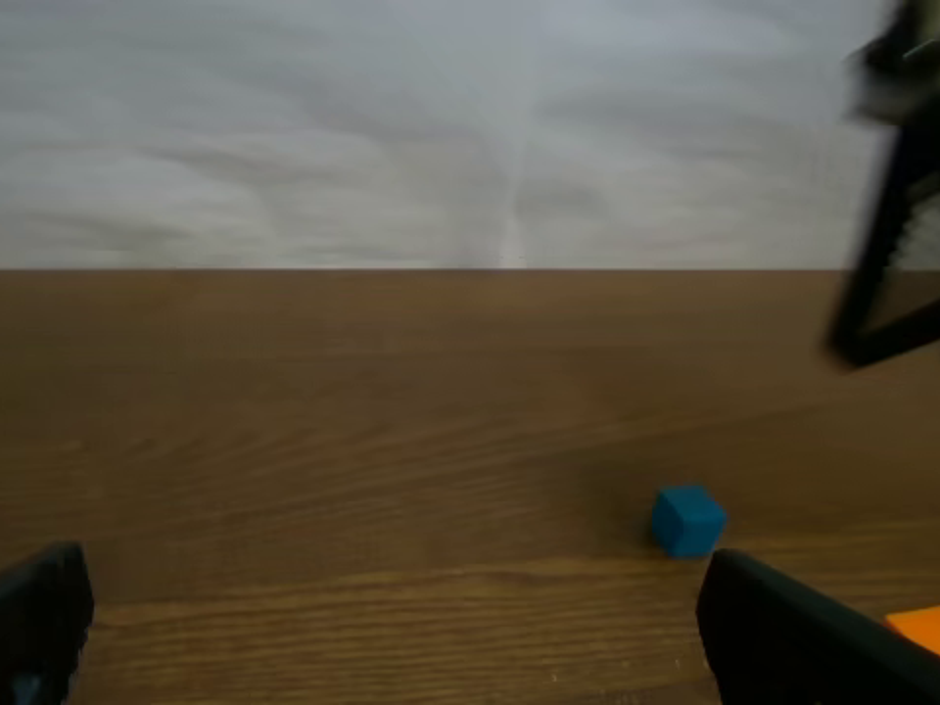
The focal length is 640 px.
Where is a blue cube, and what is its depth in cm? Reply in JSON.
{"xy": [686, 519], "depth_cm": 33.3}
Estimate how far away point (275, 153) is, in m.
0.58
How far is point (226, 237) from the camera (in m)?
0.62
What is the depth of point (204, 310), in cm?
55.1
